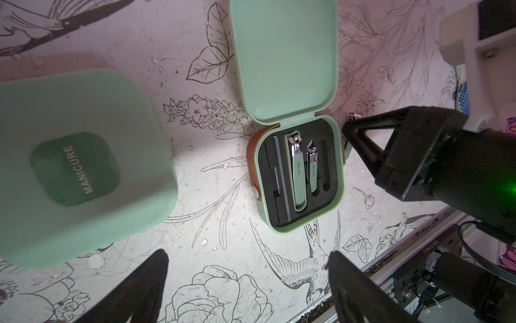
Which way — left or right — should the gripper slide to avoid the darker green matt label? right
For the gripper to avoid the darker green matt label, is the correct image-space direction down or up? down
Are my jaws positioned on the left of the mint-green case at pixel (88, 186)? True or false? false
In the image, which vertical direction moves the gripper toward the mint-green case at pixel (88, 186)? up
do the fingertips undershoot the darker green matt label when the gripper goes 2 inches forward? True or false? false
